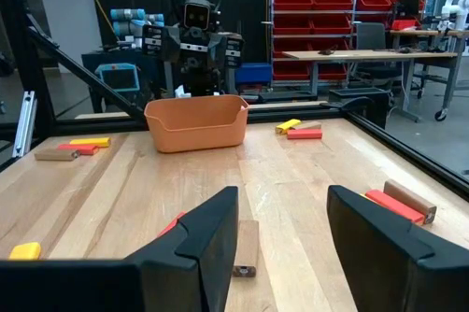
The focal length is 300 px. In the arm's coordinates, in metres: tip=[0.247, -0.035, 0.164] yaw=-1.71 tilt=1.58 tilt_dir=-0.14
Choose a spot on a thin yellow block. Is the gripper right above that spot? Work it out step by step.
Thin yellow block: pixel (26, 251)
Going straight down, the gripper lands: below the image
Error right in the image ≈ -0.258 m
Error up in the image ≈ 0.164 m
Image right, in the arm's axes = (cos(yaw), sin(yaw)) = (cos(-1.71), sin(-1.71)) = (-0.139, -0.990)
Image up, in the arm's axes = (-sin(yaw), cos(yaw)) = (0.990, -0.139)
Move = error right × image right + error up × image up = -0.258 × (-0.139, -0.990) + 0.164 × (0.990, -0.139) = (0.198, 0.233) m
Goal = tip + move = (0.247, -0.035) + (0.198, 0.233) = (0.445, 0.198) m
Length of the move = √(0.198² + 0.233²) = 0.306 m
Lined up (within 0.02 m)? 0.306 ≥ 0.02, so no
